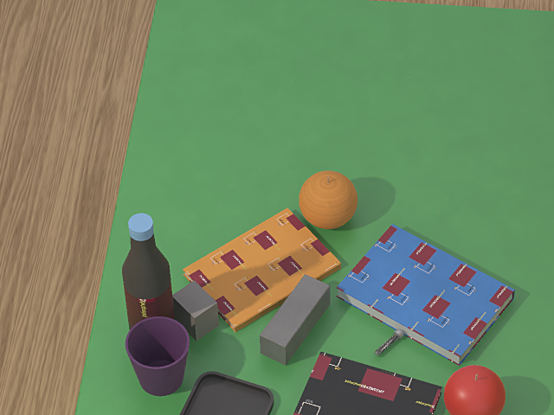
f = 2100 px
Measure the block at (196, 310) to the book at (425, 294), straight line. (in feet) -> 1.0 feet
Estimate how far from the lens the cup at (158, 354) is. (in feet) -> 8.9 feet
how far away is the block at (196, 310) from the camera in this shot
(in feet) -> 8.9 feet
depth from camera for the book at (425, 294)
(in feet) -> 9.0 feet
